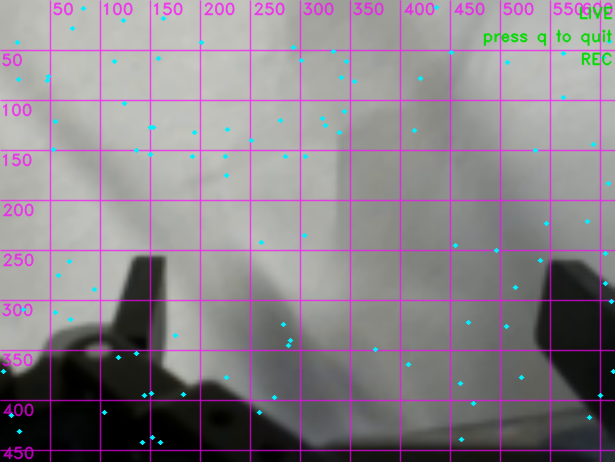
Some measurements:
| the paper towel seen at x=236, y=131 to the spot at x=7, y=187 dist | 6.6 cm |
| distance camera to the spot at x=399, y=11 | 18.0 cm |
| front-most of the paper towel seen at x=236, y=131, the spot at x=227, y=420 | the spot at x=227, y=420 |
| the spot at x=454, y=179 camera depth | 20.4 cm |
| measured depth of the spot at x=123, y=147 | 18.6 cm |
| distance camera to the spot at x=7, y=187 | 18.6 cm |
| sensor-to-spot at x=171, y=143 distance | 18.7 cm |
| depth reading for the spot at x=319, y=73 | 18.4 cm |
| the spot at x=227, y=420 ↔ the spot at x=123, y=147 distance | 11.3 cm |
